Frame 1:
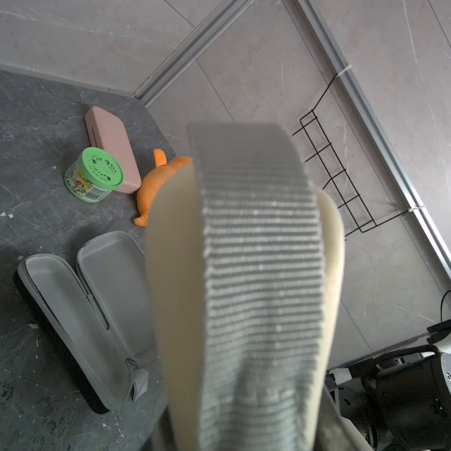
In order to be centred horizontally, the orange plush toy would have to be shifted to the right.
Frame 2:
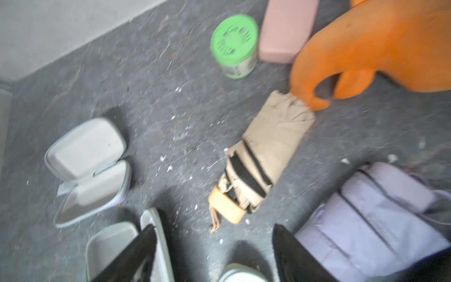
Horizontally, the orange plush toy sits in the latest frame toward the right.
